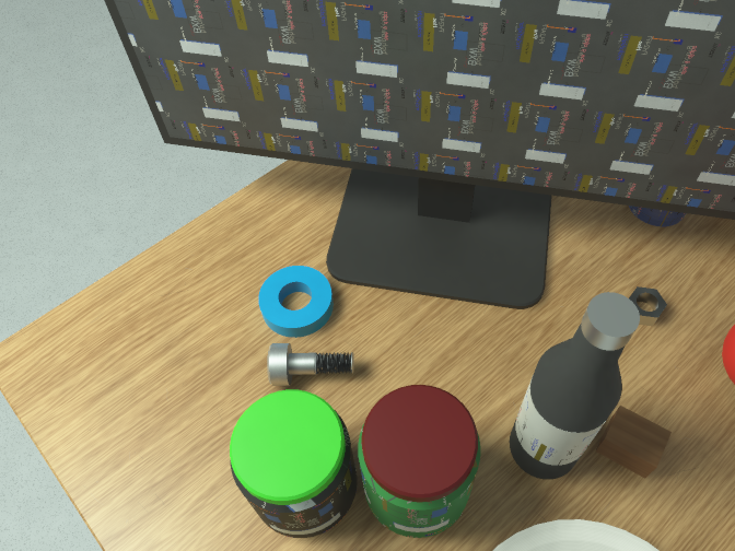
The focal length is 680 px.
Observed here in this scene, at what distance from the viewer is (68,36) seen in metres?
2.19

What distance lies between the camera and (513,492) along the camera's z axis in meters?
0.56

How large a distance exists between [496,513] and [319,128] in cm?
36.6

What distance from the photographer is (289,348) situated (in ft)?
2.01

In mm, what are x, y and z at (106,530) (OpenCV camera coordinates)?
(-211, 207, 561)

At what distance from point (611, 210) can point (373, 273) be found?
268 mm

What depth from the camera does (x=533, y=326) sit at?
64.3 centimetres

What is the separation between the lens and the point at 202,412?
61.2cm

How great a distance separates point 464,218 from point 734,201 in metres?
0.25

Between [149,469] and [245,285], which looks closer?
[149,469]

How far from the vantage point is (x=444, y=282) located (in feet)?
2.17

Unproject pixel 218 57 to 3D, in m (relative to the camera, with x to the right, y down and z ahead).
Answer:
(-0.124, -0.181, 0.570)

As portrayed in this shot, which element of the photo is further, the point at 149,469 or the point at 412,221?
the point at 412,221

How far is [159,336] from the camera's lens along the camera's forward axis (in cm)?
65.6

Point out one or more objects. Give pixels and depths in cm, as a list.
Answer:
- block (633, 442): 54.5 cm
- bolt (303, 363): 60.3 cm
- bottle (573, 389): 43.4 cm
- jar (294, 462): 47.2 cm

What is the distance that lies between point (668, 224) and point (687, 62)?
24.9cm

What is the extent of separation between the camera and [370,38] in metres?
0.52

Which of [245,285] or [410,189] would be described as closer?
[245,285]
